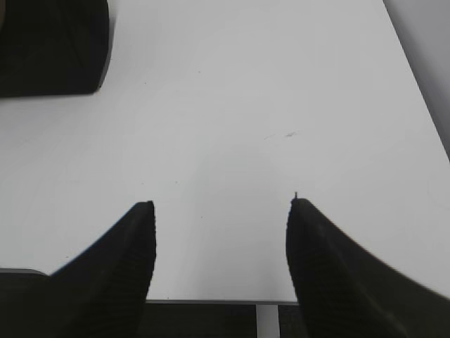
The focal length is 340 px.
Measured in the wrist cam image, the bag at (49, 49)'s vertical distance from the end effector's aim line is 2.1 cm up.
In the photo, the bag at (49, 49) is found to the left of the gripper.
The fingertips would come level with the bag at (49, 49) after a forward move of 30.4 cm.
